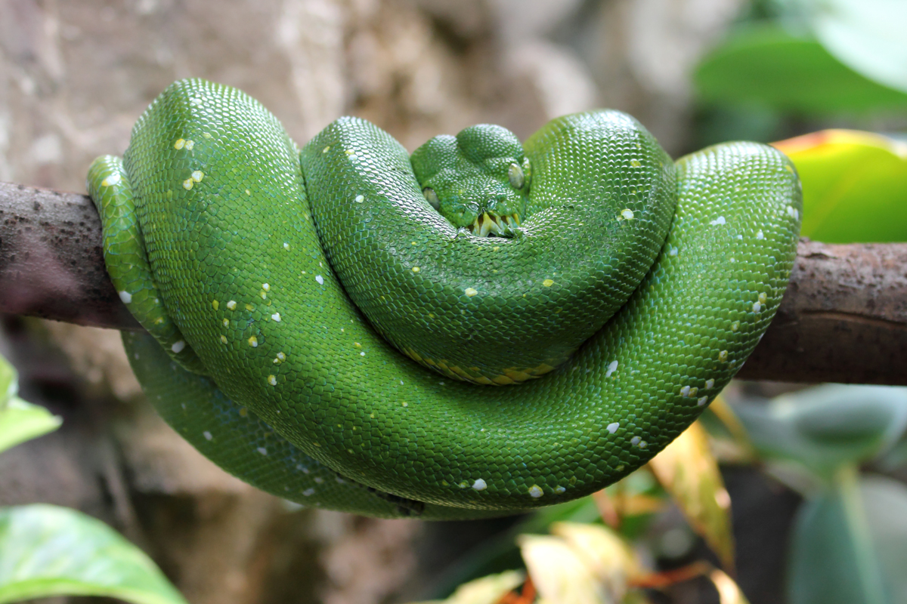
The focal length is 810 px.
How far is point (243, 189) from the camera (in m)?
0.235
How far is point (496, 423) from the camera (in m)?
0.230
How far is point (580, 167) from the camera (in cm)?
25.2
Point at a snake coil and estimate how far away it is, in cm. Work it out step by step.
Position in the image: (431, 286)
Edges: (115, 286), (774, 308)
Apparent size = √((774 − 115)² + (308 − 286)²) = 659 px
True size ≈ 19.2 cm
Distance = focal length × true size ÷ apparent size = 810 × 19.2 ÷ 659 = 23.6 cm
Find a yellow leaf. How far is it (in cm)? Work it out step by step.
Position in the image: (698, 489)
Edges: (677, 436), (732, 568)
Apparent size = √((732 − 677)² + (568 − 436)²) = 143 px
True size ≈ 6.0 cm
Distance = focal length × true size ÷ apparent size = 810 × 6.0 ÷ 143 = 34.0 cm
